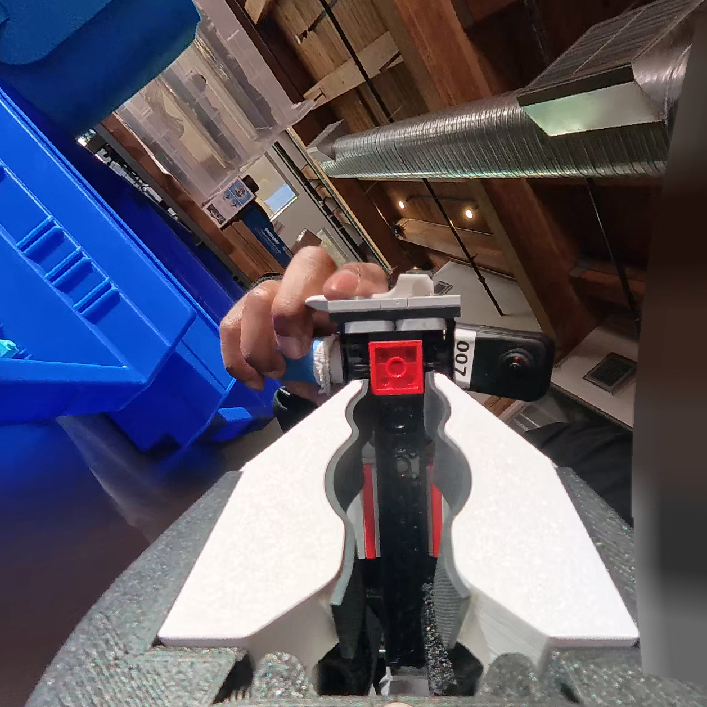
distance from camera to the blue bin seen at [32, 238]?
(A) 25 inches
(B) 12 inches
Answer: (B)
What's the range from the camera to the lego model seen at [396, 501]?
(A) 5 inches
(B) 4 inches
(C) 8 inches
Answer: (A)
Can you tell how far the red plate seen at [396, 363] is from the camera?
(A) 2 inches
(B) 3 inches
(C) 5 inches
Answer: (C)
